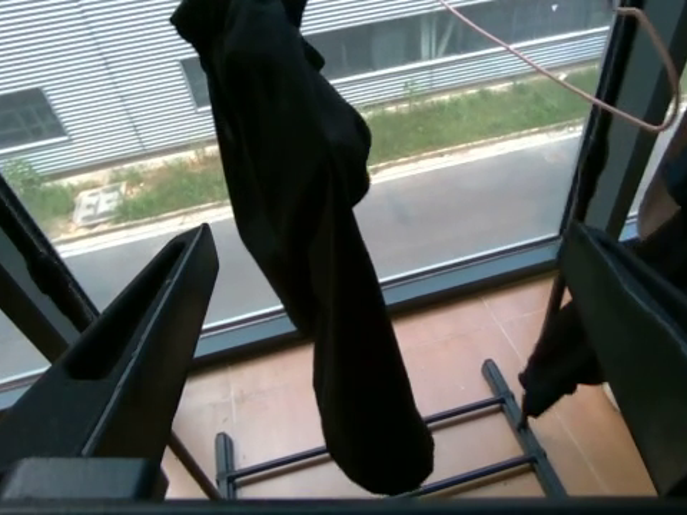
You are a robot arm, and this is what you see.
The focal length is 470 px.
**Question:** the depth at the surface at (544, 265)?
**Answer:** approx. 1.54 metres

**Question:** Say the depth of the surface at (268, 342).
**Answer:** approx. 1.43 metres

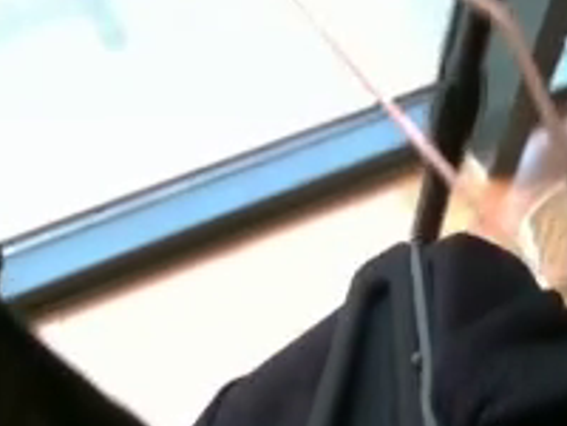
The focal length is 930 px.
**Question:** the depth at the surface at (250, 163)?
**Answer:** approx. 1.51 metres

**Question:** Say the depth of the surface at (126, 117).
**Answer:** approx. 1.39 metres

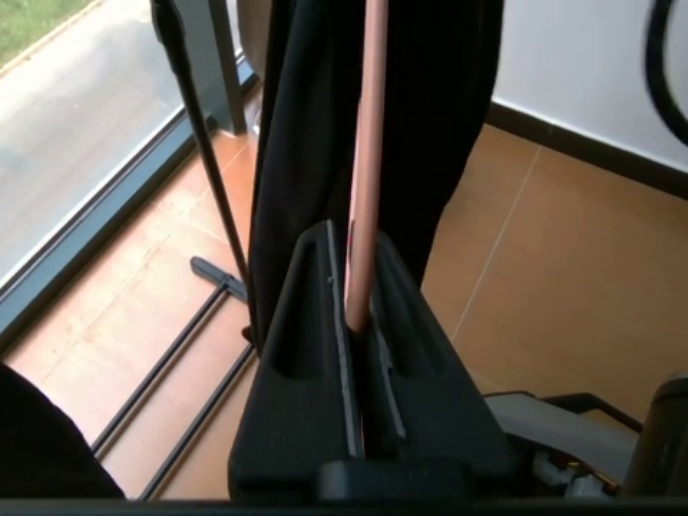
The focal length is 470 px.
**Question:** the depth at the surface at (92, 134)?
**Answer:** approx. 1.23 metres

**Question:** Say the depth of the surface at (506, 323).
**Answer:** approx. 1.16 metres

